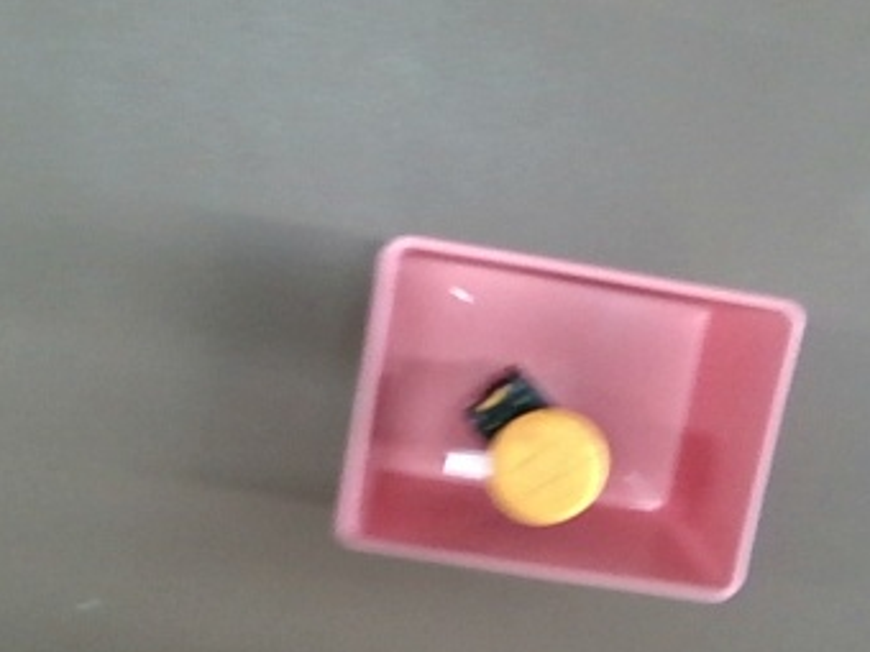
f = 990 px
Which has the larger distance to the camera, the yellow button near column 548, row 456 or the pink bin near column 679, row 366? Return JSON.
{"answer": "pink bin"}
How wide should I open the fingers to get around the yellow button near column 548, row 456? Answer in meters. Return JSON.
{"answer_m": 0.039}
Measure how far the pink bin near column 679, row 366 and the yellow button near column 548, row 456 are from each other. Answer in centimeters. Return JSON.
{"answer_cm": 10.6}
